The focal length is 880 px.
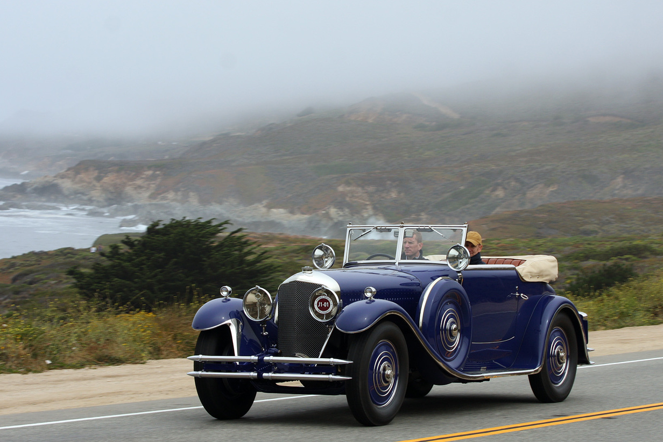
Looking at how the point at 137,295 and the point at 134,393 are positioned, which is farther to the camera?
the point at 137,295

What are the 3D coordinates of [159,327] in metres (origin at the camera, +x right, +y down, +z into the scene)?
(-3.20, 1.99, 16.45)

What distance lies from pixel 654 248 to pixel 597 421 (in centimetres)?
6477

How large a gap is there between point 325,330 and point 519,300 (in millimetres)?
2615

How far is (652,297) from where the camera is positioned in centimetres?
2477

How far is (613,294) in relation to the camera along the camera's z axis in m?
26.4

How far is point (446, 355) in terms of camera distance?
8.45 m

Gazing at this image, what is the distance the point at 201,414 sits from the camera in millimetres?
9016

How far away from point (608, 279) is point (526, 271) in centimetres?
3814

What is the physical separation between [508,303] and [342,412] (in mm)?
2126

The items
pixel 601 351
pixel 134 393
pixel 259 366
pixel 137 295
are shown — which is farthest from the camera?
pixel 137 295

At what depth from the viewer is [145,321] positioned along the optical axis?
16.4 metres

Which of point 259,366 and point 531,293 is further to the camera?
point 531,293

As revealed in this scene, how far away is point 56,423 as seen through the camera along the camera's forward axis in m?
8.56

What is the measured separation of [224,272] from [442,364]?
82.2ft

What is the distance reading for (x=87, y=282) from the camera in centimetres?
3065

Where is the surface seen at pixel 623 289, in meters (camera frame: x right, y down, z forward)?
(9.10, 2.12, 27.40)

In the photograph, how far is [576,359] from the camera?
10.1 metres

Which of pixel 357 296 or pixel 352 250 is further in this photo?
pixel 352 250

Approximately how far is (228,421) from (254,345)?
2.63ft

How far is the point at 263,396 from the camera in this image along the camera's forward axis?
10.6 metres

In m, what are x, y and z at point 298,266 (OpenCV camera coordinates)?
(-1.94, 2.74, 52.66)

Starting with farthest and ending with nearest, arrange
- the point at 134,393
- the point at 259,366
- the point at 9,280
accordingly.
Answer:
the point at 9,280 > the point at 134,393 > the point at 259,366
